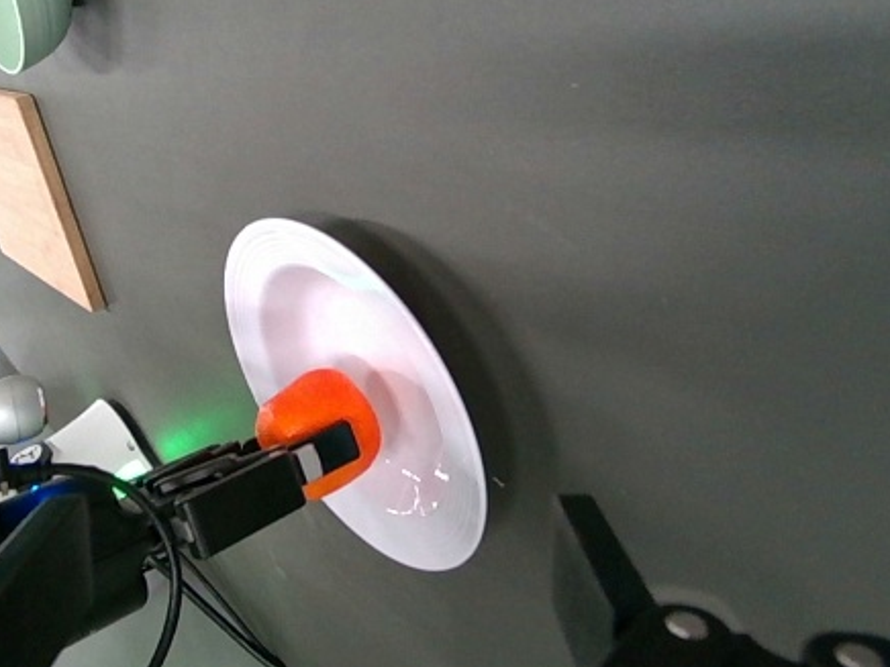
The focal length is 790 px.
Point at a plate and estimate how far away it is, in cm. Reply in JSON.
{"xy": [307, 306], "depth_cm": 47.6}
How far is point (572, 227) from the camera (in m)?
0.315
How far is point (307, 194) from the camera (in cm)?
45.5
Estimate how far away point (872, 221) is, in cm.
22.8
